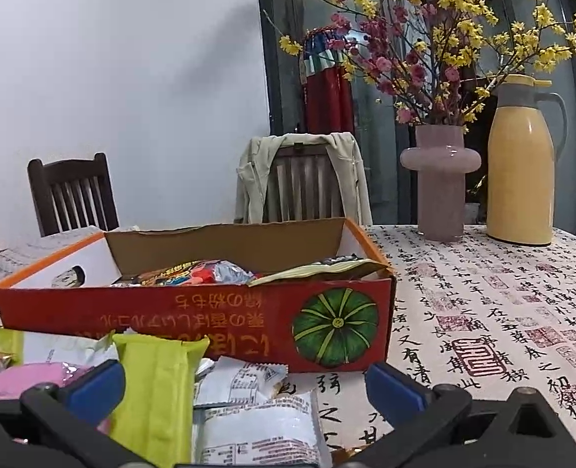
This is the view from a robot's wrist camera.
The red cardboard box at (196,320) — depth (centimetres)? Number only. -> 24
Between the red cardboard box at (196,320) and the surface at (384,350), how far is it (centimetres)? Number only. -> 13
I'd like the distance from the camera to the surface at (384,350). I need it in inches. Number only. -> 10
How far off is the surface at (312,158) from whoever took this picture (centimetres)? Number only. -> 151
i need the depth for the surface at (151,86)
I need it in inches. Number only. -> 69
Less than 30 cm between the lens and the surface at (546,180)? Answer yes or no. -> No
